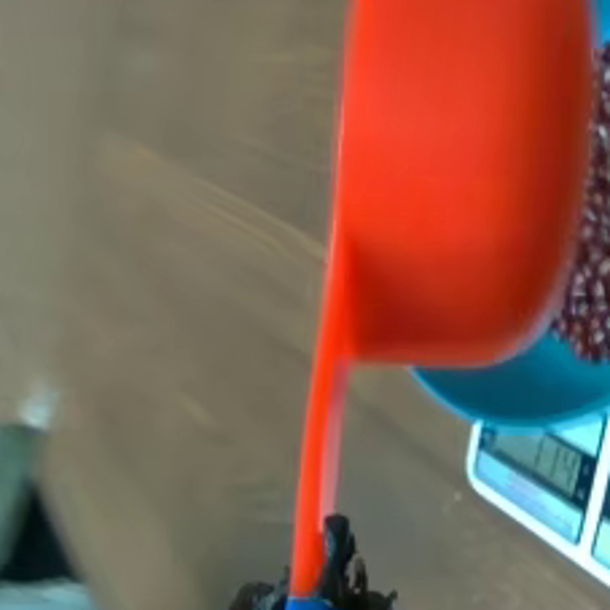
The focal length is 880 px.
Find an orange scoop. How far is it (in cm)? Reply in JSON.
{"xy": [471, 38], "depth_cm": 9.8}
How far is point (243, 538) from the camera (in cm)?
60.3
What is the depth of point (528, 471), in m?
0.370
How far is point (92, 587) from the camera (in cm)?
84.4
